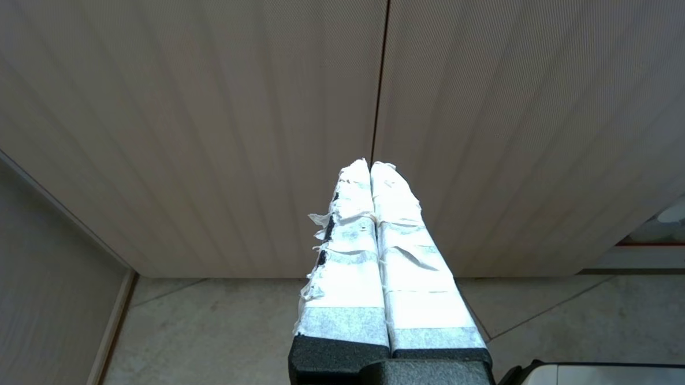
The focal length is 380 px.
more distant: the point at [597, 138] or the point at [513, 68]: The point at [597, 138]
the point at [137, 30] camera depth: 0.305 metres
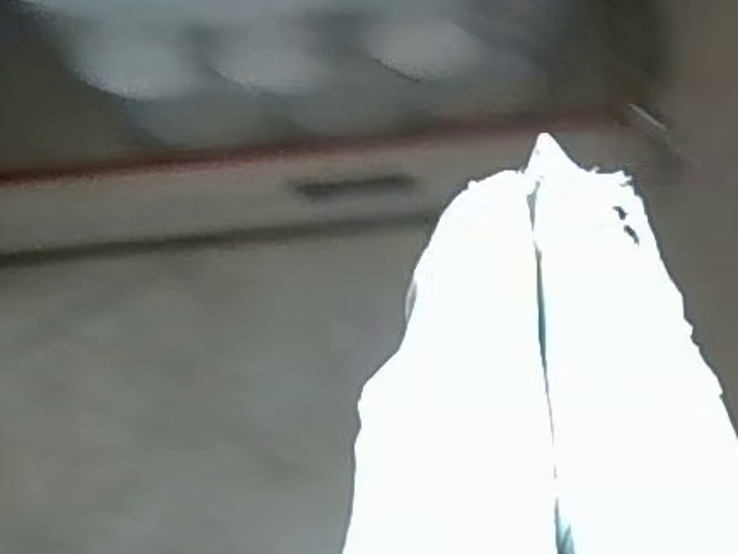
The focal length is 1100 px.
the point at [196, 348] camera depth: 0.748 metres
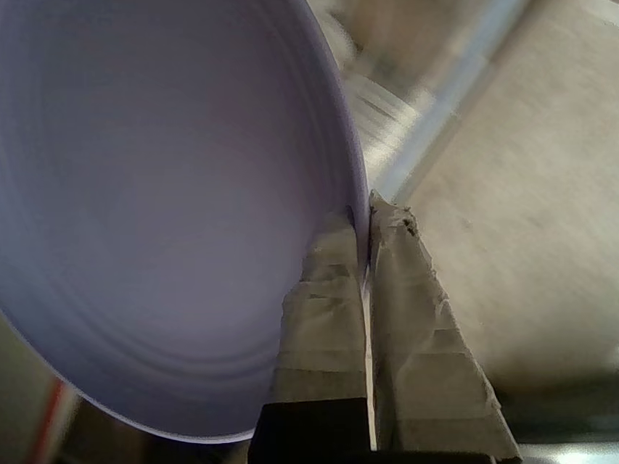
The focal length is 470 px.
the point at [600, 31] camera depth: 0.538 metres
